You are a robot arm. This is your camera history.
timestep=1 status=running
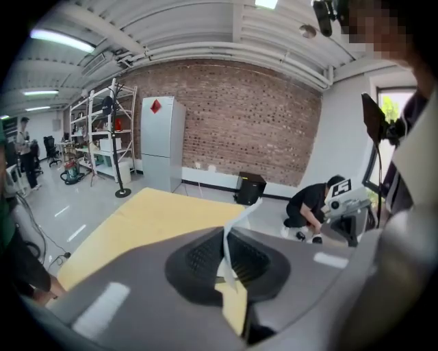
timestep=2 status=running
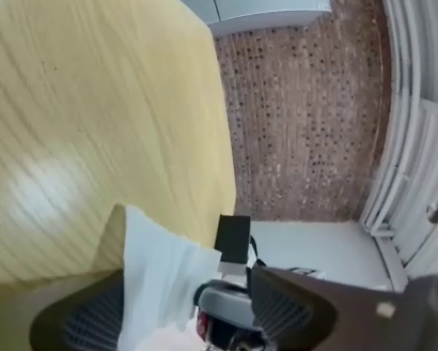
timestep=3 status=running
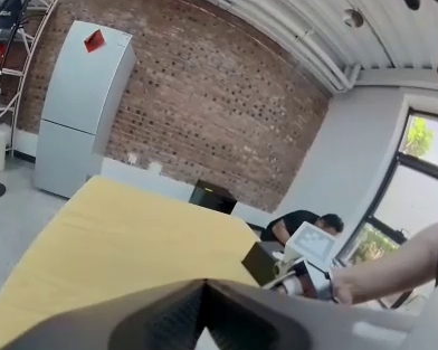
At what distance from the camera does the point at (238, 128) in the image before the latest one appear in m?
1.92m
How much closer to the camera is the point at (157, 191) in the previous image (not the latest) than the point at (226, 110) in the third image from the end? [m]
1.44m
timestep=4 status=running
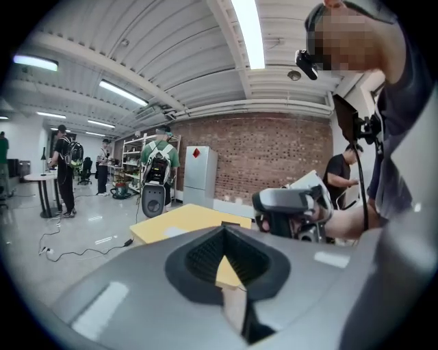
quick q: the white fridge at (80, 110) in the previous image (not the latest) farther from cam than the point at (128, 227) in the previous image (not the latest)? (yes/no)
Yes
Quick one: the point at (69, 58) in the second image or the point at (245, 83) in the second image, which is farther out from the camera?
The point at (245, 83) in the second image
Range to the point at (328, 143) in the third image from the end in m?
1.79m
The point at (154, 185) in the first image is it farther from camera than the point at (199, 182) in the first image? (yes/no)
No
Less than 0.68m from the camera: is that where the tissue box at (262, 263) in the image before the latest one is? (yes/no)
Yes
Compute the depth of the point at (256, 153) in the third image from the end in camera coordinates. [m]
2.03m
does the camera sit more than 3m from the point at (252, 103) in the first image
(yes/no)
No
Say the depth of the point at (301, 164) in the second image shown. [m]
1.98m
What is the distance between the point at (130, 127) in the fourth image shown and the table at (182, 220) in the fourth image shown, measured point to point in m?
5.63m
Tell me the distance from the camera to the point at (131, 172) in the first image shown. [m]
2.02m
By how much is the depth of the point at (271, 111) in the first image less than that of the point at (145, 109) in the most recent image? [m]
0.86m
